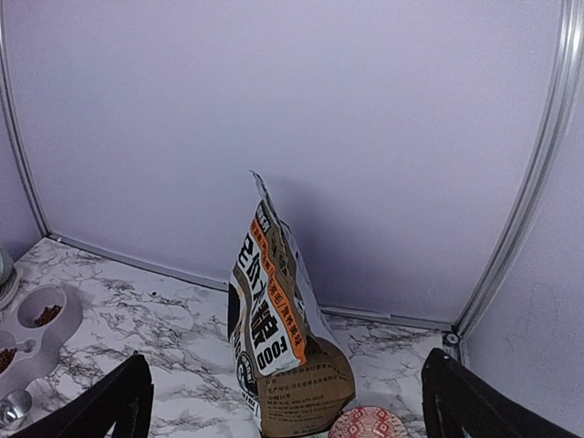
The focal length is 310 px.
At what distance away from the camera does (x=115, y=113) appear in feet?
1.80

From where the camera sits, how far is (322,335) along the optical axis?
26.9 cm

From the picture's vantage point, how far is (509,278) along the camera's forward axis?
458 mm

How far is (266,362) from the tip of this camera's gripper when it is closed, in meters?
0.23

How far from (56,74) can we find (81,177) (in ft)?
0.86

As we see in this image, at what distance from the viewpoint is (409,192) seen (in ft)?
1.60

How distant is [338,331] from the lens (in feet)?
1.91

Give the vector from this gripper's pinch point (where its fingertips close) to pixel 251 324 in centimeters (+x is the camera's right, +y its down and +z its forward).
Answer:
(-4.0, 7.2, 25.5)

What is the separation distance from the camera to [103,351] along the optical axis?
0.50 m

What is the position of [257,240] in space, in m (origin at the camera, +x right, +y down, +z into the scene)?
(-0.036, 0.031, 0.417)

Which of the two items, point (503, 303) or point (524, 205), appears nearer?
point (524, 205)

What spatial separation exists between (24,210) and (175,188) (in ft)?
1.96

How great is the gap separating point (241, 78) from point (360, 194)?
0.893 ft

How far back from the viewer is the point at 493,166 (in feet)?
1.40

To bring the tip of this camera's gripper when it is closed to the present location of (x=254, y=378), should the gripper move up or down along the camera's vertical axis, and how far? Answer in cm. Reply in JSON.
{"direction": "down", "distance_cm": 12.6}

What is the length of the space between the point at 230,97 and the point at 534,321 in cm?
59.7

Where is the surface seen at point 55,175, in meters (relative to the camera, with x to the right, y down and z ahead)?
(-0.617, -0.111, 0.687)

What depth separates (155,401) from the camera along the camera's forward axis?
1.408 feet

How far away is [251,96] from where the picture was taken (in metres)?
0.47

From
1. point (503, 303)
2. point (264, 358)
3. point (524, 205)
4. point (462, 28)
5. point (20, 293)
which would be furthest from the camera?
point (20, 293)

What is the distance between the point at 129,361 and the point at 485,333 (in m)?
0.63

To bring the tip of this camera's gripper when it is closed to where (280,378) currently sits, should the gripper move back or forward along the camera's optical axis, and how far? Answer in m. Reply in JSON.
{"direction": "forward", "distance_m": 0.238}

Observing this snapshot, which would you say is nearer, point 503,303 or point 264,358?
point 264,358

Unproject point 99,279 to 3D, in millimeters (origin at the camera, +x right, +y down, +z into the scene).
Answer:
(-449, 151, 661)

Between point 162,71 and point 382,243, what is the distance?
0.50 metres

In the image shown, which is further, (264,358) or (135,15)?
(135,15)

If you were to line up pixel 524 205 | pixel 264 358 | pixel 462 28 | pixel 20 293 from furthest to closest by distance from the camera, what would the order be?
pixel 20 293, pixel 524 205, pixel 462 28, pixel 264 358
